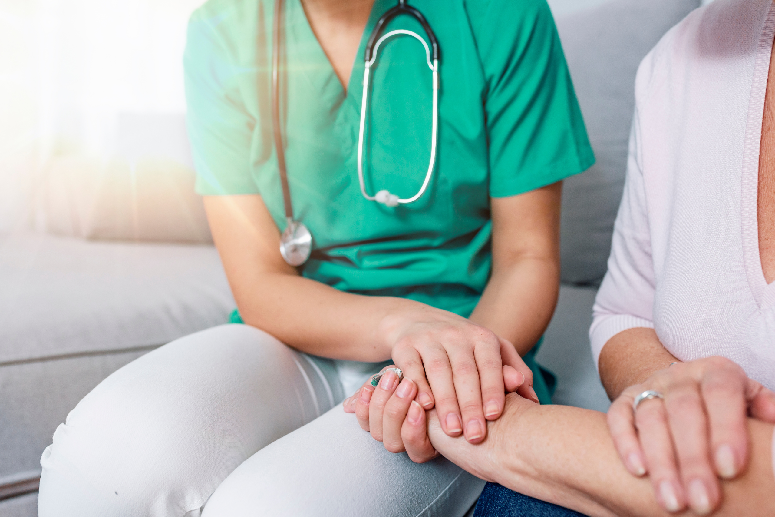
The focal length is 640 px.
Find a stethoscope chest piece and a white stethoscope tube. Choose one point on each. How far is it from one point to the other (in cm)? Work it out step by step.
Stethoscope chest piece: pixel (295, 243), depth ~ 73.4 cm
White stethoscope tube: pixel (434, 125), depth ~ 68.1 cm
Offset across the image ~ 19.8 cm
Depth offset = 73.4 - 68.1 = 5.3 cm
Distance = sqrt(offset across the image**2 + depth offset**2) = sqrt(19.8**2 + 5.3**2) = 20.5 cm
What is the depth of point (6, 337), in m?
0.81
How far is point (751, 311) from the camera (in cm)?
52.4
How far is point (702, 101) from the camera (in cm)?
58.4
